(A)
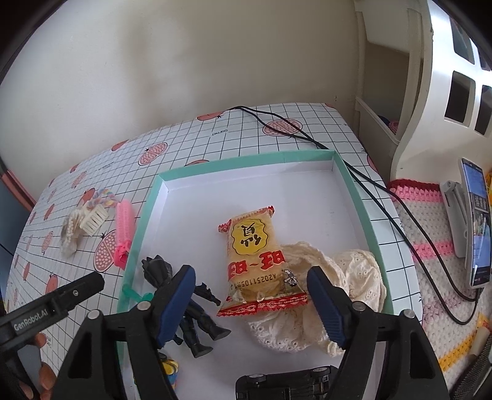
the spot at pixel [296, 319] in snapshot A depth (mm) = 112
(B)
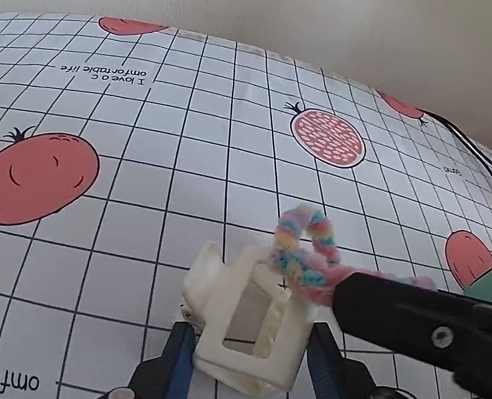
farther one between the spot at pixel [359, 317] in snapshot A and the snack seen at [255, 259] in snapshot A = snack seen at [255, 259] in snapshot A
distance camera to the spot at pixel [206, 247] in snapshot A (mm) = 189
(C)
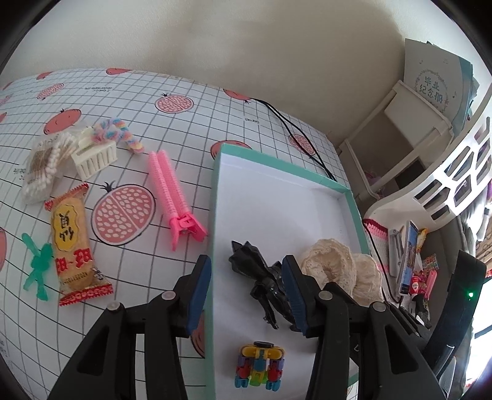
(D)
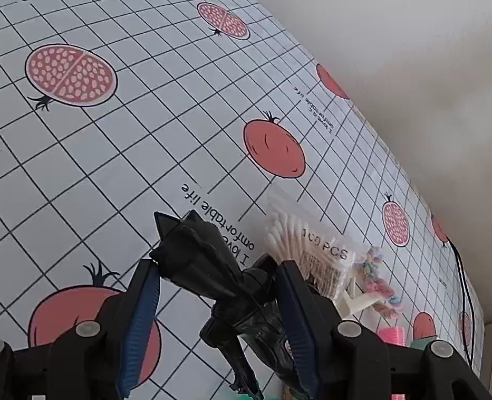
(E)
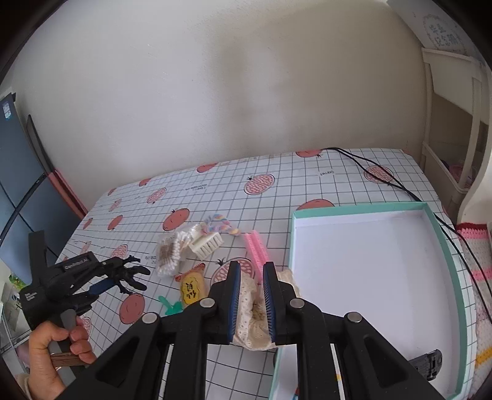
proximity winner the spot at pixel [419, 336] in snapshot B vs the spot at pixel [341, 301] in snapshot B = spot at pixel [419, 336] in snapshot B
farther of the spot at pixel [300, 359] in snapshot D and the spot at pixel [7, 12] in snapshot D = spot at pixel [7, 12] in snapshot D
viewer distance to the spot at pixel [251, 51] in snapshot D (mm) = 344
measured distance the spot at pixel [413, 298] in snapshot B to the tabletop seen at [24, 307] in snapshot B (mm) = 137
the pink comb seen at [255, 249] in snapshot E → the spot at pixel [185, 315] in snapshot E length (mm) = 196
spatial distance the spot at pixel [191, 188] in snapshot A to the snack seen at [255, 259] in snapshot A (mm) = 155
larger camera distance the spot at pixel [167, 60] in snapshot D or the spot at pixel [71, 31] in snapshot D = spot at pixel [167, 60] in snapshot D
